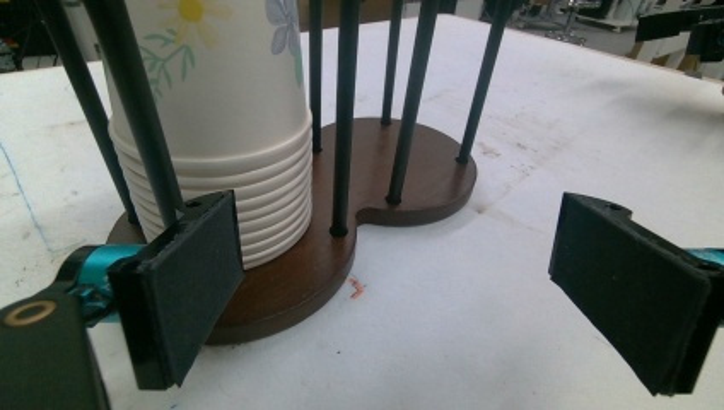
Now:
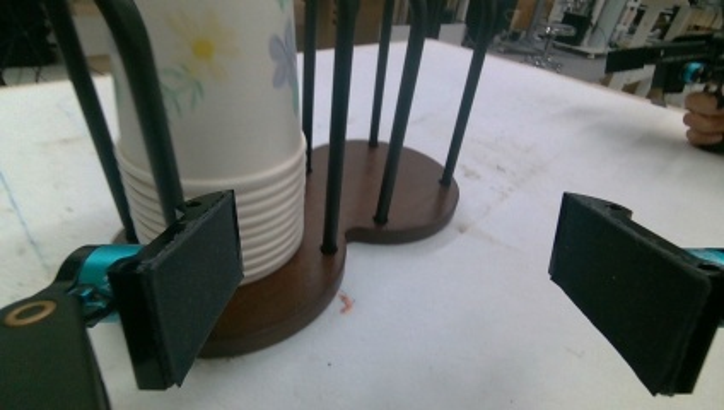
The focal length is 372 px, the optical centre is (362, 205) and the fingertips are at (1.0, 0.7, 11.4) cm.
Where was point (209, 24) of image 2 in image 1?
out of view
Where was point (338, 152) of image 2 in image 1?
[346, 131]
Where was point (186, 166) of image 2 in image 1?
[182, 142]
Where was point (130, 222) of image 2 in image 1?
[131, 206]
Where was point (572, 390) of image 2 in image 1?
[601, 381]
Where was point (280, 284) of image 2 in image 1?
[288, 268]
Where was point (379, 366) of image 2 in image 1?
[392, 354]
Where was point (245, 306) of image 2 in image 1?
[251, 291]
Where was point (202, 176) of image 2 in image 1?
[199, 153]
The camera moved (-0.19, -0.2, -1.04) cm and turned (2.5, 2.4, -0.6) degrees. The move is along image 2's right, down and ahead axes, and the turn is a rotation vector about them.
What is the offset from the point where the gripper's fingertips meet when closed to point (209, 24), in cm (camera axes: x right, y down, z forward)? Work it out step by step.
Match in image 1: out of view, so can't triangulate
Estimated depth ≈ 10.4 cm
Right of the camera = (x − centre x) × depth ÷ focal length = (209 − 362) × 10.4 ÷ 372 = -4.3 cm
Down from the camera = (y − centre y) × depth ÷ focal length = (24 − 205) × 10.4 ÷ 372 = -5.1 cm
Offset = (right, down, depth) − fingertips = (-4.3, -5.1, 10.4) − (1.0, 0.7, 11.4) = (-5.3, -5.8, -1.0) cm
Between the fingers? no
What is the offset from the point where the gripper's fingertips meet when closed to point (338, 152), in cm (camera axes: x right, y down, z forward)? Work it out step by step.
Match in image 1: (346, 131)
Lens distortion: small
With the camera's turn undone = (346, 131) rotated by (-2.5, -2.4, 0.6) degrees = (331, 147)
Disparity in x = 331 − 338 = -7 px, too small to triangulate
Estimated depth ≈ 15.1 cm
Right of the camera = (x − centre x) × depth ÷ focal length = (338 − 362) × 15.1 ÷ 372 = -1.0 cm
Down from the camera = (y − centre y) × depth ÷ focal length = (152 − 205) × 15.1 ÷ 372 = -2.2 cm
Offset = (right, down, depth) − fingertips = (-1.0, -2.2, 15.1) − (1.0, 0.7, 11.4) = (-2.0, -2.9, 3.7) cm
Between the fingers? no
